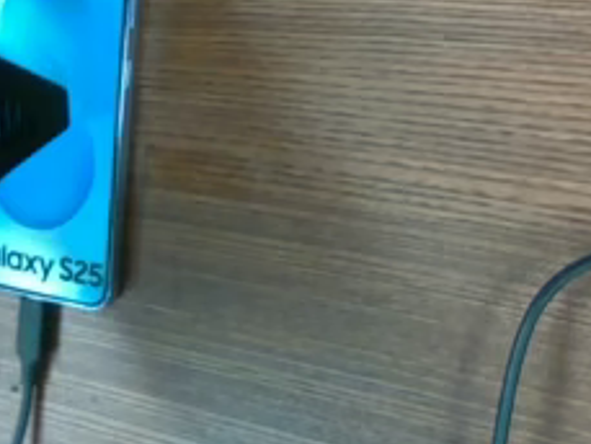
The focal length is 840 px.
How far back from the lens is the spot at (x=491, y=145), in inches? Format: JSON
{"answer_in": 9.9}
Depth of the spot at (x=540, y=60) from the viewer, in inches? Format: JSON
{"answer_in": 9.6}
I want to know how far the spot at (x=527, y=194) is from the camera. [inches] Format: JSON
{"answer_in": 9.8}
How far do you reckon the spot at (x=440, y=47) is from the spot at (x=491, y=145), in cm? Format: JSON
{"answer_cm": 3.3}
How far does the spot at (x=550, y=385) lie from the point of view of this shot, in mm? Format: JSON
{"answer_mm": 251}
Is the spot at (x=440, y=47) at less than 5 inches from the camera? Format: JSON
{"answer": false}
